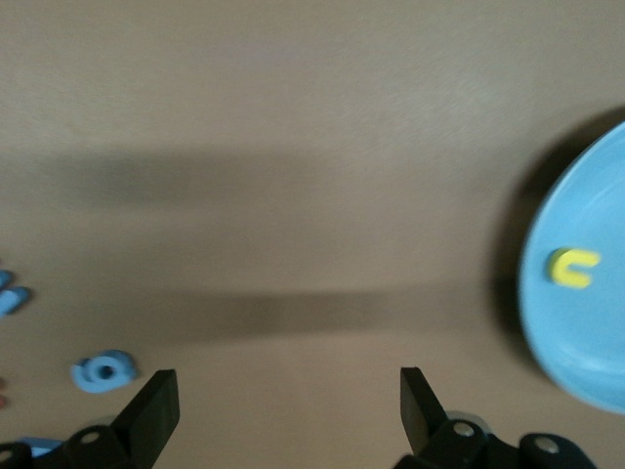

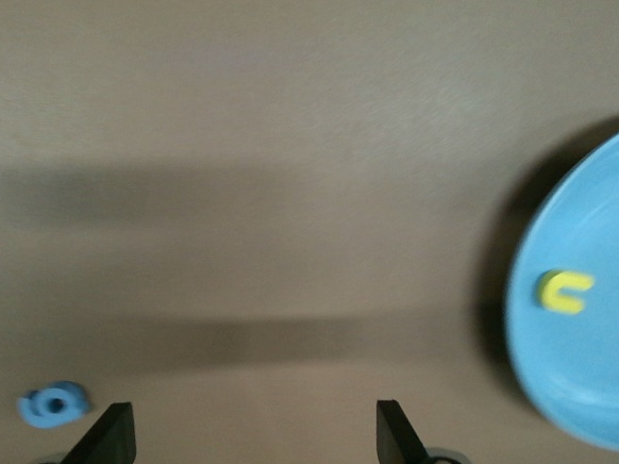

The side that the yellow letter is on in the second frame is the right.
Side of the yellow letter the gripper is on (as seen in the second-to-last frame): left
